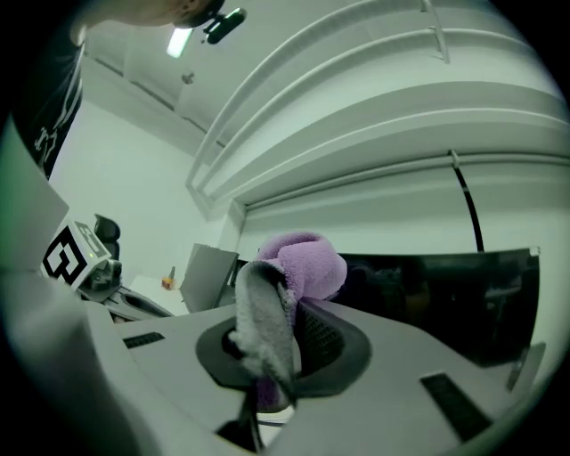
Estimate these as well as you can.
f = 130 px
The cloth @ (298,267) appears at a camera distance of 10.4 centimetres.
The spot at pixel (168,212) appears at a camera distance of 161.9 centimetres.
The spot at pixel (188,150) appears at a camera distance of 195.8 centimetres.
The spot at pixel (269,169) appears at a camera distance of 117.6 centimetres.
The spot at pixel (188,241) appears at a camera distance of 178.6 centimetres.
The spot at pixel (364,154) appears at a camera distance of 65.3 centimetres.
